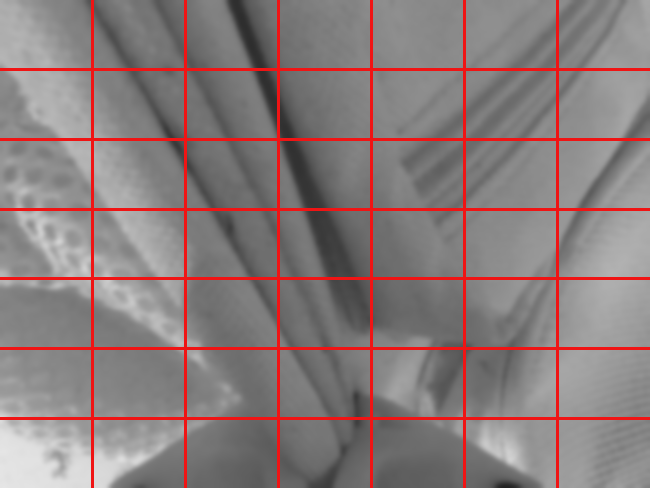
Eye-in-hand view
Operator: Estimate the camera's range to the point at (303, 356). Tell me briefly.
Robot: Depth: 0.077 m.
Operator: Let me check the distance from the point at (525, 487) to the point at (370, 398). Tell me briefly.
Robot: About 0.029 m apart.
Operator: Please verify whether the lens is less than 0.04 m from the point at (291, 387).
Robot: no
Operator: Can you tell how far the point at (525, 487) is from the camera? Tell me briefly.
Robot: Maybe 0.063 m.
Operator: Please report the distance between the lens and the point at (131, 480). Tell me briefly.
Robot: Roughly 0.065 m.
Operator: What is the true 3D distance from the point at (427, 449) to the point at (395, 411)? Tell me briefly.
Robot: I get 0.011 m.
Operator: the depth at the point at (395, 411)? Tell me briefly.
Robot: Looks like 0.083 m.
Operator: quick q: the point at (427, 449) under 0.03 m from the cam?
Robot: no
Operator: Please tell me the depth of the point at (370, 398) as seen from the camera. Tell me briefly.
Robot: Maybe 0.088 m.
